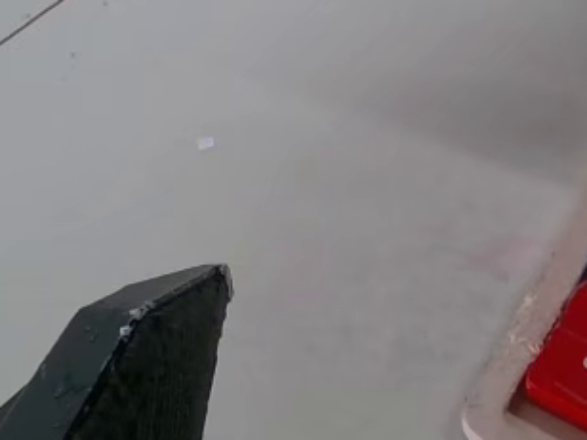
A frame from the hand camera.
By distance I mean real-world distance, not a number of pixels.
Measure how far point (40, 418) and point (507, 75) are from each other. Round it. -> 0.20m
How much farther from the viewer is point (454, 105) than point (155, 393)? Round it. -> 0.15m
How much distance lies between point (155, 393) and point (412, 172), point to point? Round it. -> 0.15m
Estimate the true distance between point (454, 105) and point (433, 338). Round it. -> 0.09m
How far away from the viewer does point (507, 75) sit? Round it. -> 0.24m
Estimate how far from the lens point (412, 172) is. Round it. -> 0.22m
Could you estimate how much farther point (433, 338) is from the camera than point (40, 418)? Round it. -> 0.11m
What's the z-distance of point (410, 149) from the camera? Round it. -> 0.22m
